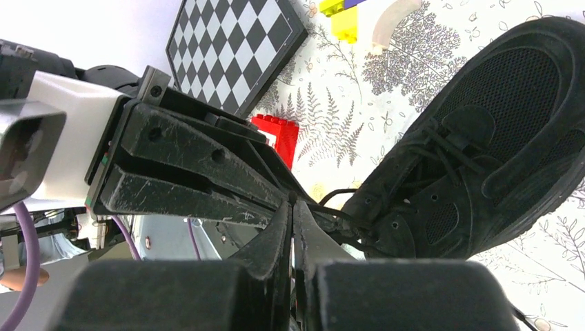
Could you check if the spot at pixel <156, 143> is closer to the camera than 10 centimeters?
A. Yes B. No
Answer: B
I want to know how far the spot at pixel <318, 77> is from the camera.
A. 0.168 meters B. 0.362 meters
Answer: B
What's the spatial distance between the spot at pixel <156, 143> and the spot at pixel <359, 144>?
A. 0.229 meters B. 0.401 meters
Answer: A
